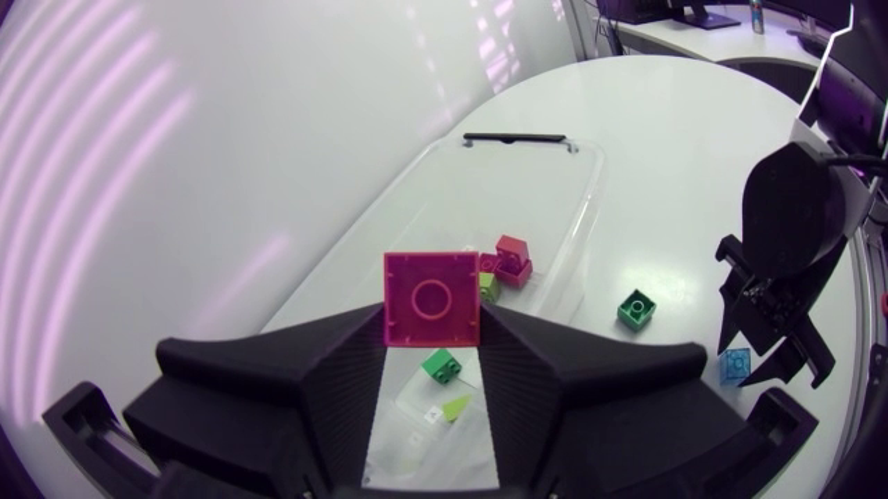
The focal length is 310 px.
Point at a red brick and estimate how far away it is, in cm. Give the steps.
Pixel: (433, 297)
Endpoints: (383, 299), (479, 299)
Size in pixels = 479 - 383 = 96 px
Physical size ~ 3.2 cm
Depth = focal length * physical size / size in pixels = 310 * 3.2 / 96 = 10.3 cm
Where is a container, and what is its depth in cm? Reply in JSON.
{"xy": [557, 165], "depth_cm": 25.5}
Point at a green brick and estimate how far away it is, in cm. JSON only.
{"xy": [637, 311], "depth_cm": 26.8}
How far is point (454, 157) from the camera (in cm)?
32.8
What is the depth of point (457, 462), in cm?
11.8
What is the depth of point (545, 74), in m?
0.792
